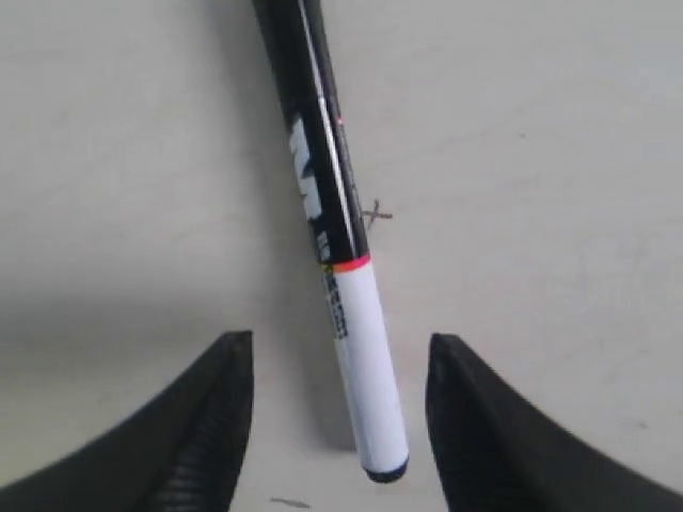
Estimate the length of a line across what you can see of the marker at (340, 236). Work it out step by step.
Actual size ≈ 1.4 cm
Edge pixels: (314, 242), (364, 231)
Size in pixels = √((364 − 314)² + (242 − 231)²) = 51 px
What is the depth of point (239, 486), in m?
0.178
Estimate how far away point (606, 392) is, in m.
0.156
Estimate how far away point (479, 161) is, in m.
0.140
